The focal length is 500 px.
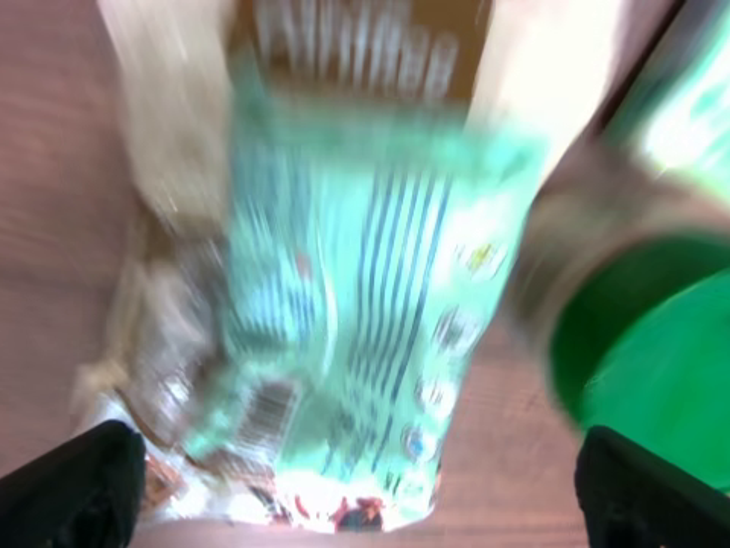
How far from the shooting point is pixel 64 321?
0.622 feet

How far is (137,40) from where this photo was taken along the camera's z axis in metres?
0.138

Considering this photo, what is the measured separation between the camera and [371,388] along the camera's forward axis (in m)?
0.141

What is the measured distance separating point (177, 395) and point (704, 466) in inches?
6.11

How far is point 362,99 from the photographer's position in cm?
13.8

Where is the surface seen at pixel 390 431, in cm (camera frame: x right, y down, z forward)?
(0.7, 4.6, 14.4)

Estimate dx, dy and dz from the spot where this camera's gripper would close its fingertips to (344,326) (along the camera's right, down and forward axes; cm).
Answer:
(-0.2, -1.9, 4.2)

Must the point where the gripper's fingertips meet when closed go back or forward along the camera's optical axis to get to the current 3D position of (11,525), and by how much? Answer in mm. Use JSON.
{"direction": "back", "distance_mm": 33}

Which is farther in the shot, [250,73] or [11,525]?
[250,73]

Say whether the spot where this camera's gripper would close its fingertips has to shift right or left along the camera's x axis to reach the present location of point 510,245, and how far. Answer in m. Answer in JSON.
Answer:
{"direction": "right", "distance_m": 0.039}

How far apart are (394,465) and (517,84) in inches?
4.68

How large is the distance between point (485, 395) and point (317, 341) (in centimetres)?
10.6

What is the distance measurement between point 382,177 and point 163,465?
5.34 inches

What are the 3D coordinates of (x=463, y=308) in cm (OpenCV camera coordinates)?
(2.4, 0.8, 12.3)

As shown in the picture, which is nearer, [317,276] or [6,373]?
[317,276]

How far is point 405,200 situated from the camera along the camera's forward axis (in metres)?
0.118

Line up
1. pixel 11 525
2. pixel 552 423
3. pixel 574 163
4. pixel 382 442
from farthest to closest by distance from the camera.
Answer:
pixel 552 423, pixel 574 163, pixel 382 442, pixel 11 525

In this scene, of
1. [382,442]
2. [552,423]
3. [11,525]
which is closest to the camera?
[11,525]

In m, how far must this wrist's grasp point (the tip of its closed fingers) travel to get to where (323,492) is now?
0.082

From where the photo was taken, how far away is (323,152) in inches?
4.66

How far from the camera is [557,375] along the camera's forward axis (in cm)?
13.1

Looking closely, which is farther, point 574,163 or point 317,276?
point 574,163

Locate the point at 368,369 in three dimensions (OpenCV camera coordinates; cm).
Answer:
(0.1, 2.6, 13.8)

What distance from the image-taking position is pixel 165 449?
0.569 feet

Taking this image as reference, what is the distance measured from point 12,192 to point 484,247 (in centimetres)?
16.2

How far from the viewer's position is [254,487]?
18.7 centimetres

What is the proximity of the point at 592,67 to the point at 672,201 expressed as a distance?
68 millimetres
